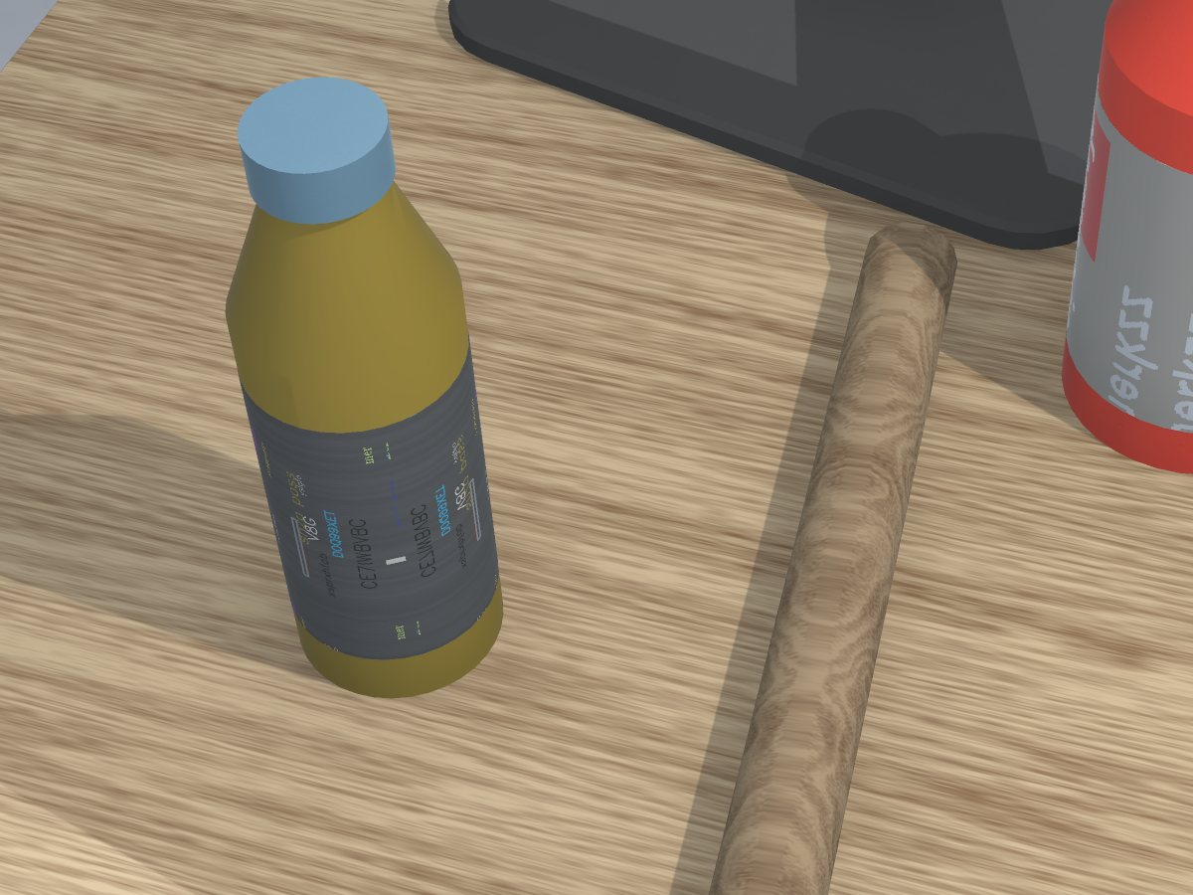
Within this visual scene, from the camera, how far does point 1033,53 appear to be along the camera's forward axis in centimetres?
70.7

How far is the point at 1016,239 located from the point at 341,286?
24.5 cm

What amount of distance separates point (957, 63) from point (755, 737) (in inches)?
10.26

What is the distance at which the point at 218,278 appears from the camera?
0.673 metres

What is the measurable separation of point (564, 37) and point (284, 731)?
258 millimetres

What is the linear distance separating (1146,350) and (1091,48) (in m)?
0.159

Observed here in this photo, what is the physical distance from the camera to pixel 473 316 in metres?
0.657

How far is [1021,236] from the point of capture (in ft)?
2.156

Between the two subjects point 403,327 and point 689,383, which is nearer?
point 403,327

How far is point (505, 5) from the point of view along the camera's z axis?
737mm

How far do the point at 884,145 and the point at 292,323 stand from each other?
0.822 feet

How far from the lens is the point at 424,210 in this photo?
2.257 feet

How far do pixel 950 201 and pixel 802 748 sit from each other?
0.203 metres

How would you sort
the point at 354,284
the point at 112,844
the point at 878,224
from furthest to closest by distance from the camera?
the point at 878,224, the point at 112,844, the point at 354,284

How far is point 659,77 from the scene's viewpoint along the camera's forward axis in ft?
2.324

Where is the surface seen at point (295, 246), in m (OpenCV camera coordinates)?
(-0.060, -0.040, 0.478)

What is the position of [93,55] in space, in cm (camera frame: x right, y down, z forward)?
(-15.7, -12.3, 74.7)

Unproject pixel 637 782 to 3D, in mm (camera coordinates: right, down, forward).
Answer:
(9, 77, 548)

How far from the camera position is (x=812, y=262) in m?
0.664

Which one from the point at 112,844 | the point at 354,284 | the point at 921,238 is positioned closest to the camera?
the point at 354,284

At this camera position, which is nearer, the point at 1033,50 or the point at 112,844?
the point at 112,844

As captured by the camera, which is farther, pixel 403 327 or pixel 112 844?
pixel 112 844

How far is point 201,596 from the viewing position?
0.593 metres
